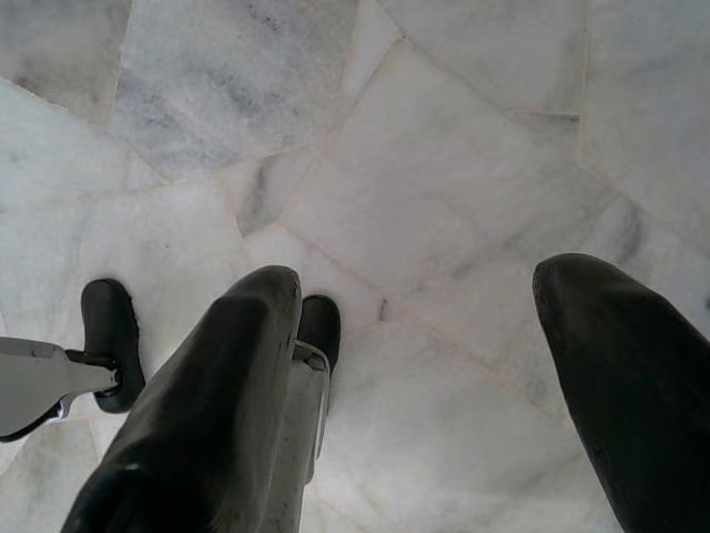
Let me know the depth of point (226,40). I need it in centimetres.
62.9 cm.
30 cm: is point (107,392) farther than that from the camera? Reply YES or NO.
YES.
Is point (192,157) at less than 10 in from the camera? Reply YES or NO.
NO.
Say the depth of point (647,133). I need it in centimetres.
62.4 cm.
